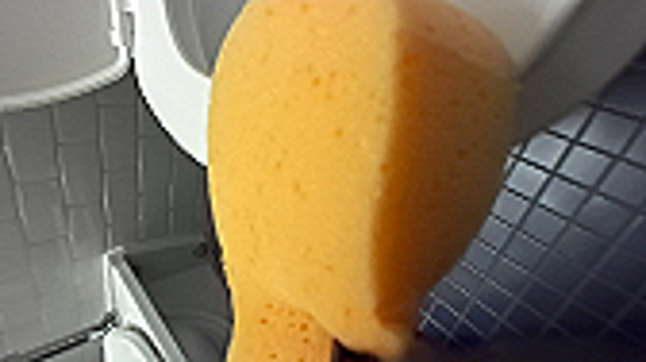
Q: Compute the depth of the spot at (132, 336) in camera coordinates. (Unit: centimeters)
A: 70.5cm.
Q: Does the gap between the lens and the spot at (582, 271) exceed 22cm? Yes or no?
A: Yes.
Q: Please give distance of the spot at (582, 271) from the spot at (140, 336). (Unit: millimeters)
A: 810mm.
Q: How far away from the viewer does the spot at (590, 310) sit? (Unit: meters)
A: 0.478m.
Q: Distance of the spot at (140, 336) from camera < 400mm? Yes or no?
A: No.
